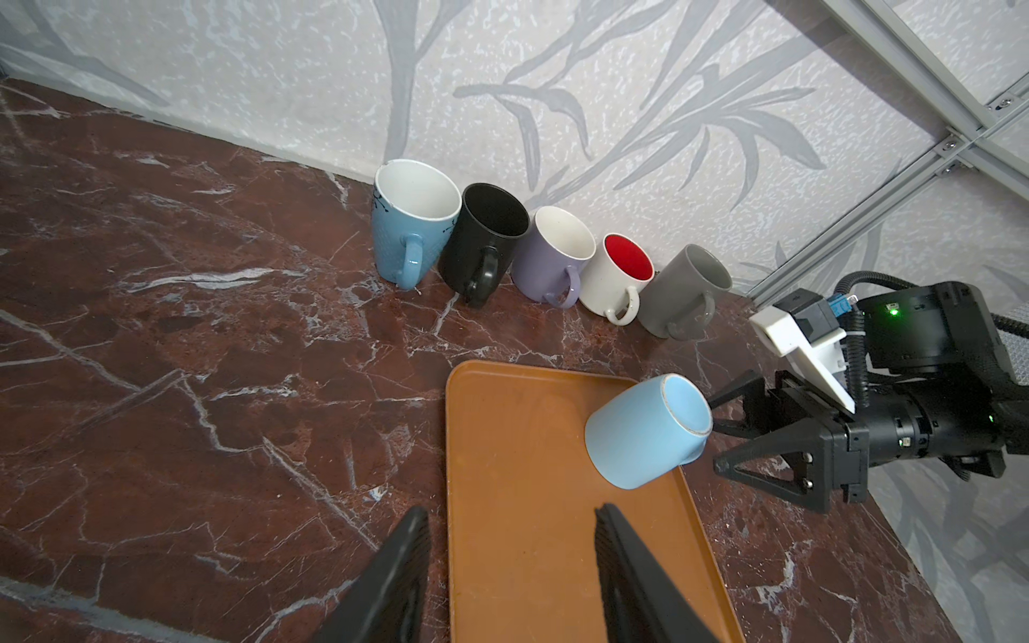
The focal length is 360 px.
To tow the black mug seen at <480, 264> farther from the plain light-blue cup seen at <648, 432>, which way should the robot drag it, right or left?
Answer: left
A box must be placed so both the black mug seen at <480, 264> and the plain light-blue cup seen at <648, 432> are to its right in the image. Which one should it sit just beside, the plain light-blue cup seen at <648, 432> or the black mug seen at <480, 264>?
Answer: the black mug
